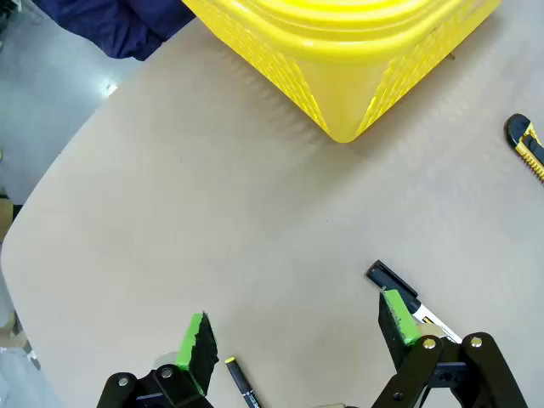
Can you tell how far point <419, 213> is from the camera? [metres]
0.236 m

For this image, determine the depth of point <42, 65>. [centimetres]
163.2 cm

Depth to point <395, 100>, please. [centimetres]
22.8 cm

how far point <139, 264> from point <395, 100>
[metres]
0.274 m

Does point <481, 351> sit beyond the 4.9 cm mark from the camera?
yes

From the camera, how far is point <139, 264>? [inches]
10.8 in

